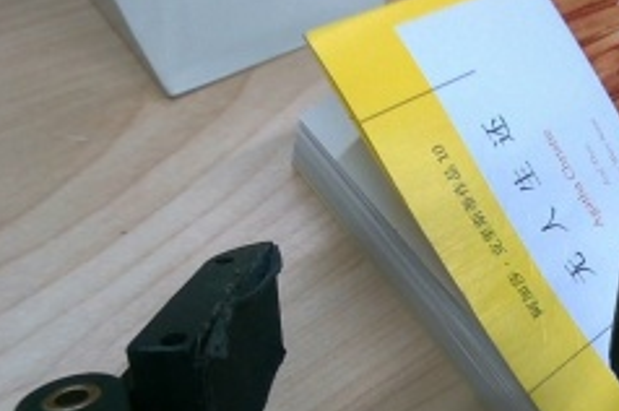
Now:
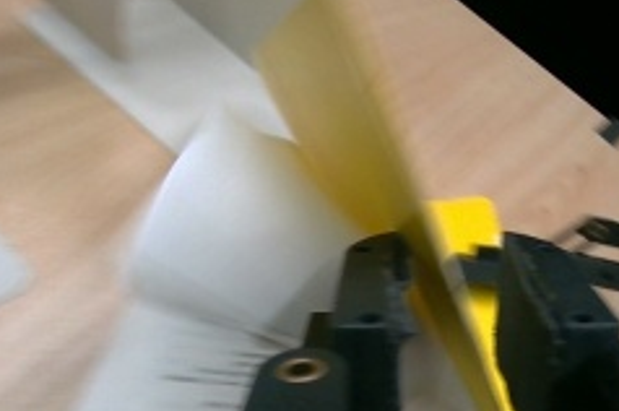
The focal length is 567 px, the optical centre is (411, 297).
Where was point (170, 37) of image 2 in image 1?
out of view
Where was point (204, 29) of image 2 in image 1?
out of view
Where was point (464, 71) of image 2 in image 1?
out of view
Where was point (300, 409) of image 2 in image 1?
on the gripper
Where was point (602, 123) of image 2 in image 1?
out of view
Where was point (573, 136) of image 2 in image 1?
out of view
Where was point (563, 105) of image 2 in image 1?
out of view
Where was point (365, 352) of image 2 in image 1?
on the gripper
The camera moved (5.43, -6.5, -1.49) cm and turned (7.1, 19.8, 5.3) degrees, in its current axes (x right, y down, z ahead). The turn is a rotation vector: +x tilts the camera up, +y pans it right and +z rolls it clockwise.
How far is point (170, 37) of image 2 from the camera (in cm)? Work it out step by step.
Same point in image 1: out of view, so can't triangulate
Depth ≈ 30.8 cm
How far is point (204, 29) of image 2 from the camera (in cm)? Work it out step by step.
Same point in image 1: out of view, so can't triangulate
Depth ≈ 32.3 cm
